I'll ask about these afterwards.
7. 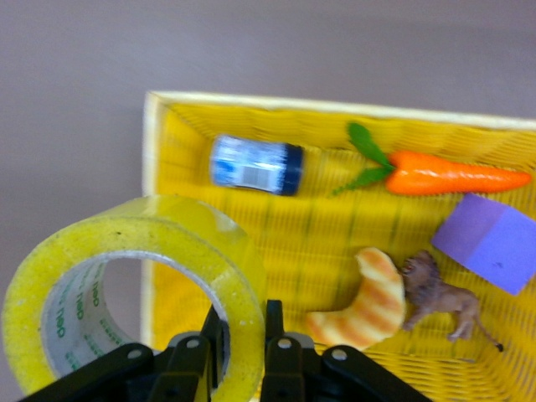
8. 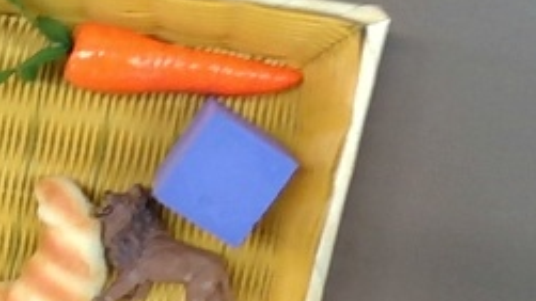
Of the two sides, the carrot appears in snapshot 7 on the right.
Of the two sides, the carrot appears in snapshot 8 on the left.
